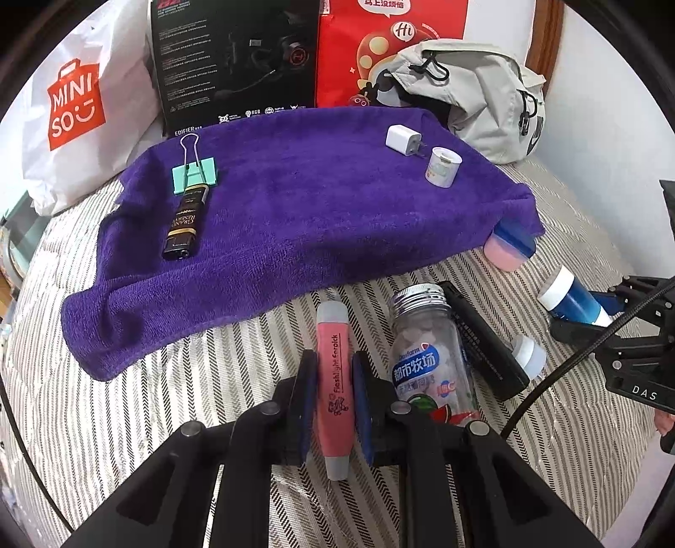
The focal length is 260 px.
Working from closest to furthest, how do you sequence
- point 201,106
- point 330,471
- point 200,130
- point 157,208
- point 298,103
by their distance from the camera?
point 330,471 < point 157,208 < point 200,130 < point 201,106 < point 298,103

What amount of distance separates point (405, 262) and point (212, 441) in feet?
0.453

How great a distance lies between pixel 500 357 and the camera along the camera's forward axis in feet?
0.373

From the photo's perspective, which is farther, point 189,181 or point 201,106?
point 201,106

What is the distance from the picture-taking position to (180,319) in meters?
0.120

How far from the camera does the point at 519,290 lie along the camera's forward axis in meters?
0.161

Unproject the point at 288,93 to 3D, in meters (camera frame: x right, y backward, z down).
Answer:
(-0.061, -0.270, -0.269)

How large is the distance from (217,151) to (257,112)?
0.379 ft

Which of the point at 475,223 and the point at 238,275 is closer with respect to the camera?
the point at 238,275

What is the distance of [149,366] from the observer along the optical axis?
0.381 feet

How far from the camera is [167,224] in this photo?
169mm

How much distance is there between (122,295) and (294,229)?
0.116 metres

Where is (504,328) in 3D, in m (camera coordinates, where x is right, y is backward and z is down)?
(0.113, -0.143, 0.024)

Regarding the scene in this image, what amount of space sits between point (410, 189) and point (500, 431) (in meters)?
0.199

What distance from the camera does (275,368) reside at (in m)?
0.124

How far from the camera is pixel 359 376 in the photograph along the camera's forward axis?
99mm

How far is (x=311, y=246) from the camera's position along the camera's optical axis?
12.3cm

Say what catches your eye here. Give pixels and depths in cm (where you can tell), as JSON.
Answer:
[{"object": "red bag", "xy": [379, 38]}, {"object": "white Miniso bag", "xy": [80, 122]}, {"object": "black Edifier box", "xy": [236, 63]}, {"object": "pink tube", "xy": [335, 379], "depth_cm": 11.1}, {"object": "purple towel", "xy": [295, 219], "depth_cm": 17.7}, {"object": "clear candy bottle", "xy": [430, 358]}]
